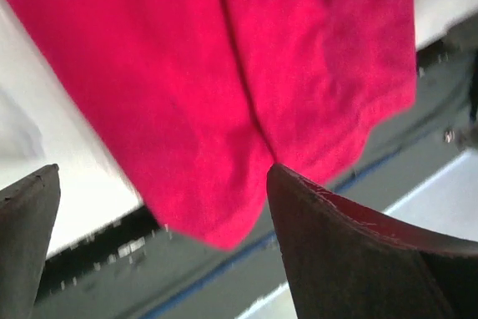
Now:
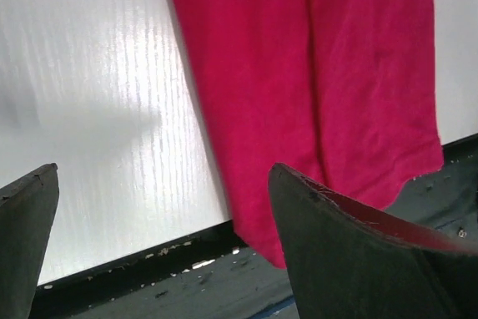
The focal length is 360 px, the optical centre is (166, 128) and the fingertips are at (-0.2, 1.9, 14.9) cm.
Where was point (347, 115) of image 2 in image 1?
[288, 71]
